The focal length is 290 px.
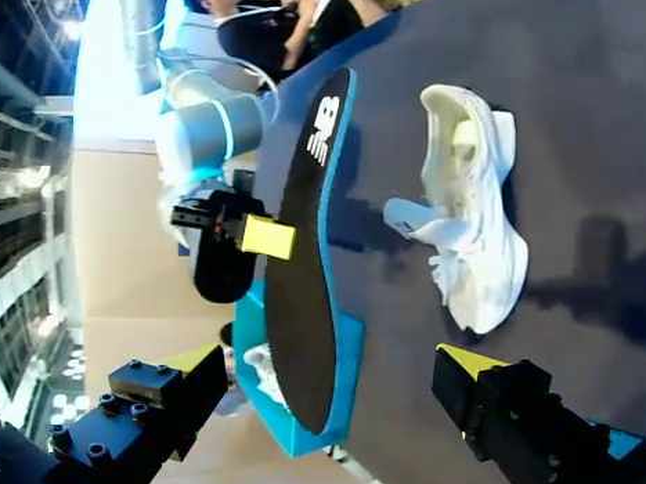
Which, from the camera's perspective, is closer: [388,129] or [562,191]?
[562,191]

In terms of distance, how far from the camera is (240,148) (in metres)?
0.410

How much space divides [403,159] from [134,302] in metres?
2.591

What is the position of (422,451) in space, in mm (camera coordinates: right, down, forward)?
(165, 356, 381)

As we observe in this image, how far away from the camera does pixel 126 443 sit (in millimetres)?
41

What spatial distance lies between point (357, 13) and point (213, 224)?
4.072 feet

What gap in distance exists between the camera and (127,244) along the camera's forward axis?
6.671 ft

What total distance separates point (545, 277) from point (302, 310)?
0.278 metres

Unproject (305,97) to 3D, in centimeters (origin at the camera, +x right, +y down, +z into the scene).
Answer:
(-5.3, -40.8, 75.6)

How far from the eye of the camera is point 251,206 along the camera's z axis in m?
0.269

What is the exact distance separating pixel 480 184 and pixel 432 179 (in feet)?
0.216

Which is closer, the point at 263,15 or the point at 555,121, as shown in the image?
the point at 555,121

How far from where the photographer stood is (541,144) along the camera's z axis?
0.263 m

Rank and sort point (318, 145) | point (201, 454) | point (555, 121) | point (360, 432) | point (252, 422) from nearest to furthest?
1. point (318, 145)
2. point (555, 121)
3. point (360, 432)
4. point (201, 454)
5. point (252, 422)

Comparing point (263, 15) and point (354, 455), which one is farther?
point (263, 15)

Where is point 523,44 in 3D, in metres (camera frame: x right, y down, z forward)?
(0.270, -0.268, 0.257)

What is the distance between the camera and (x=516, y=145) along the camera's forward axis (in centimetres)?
29.3

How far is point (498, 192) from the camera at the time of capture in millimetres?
257

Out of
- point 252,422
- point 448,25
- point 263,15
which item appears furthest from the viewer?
point 252,422

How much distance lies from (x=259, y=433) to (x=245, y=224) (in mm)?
2133

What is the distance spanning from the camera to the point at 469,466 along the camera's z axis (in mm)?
300

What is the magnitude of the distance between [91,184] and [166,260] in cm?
92.4

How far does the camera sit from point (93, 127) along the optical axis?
140.7 centimetres
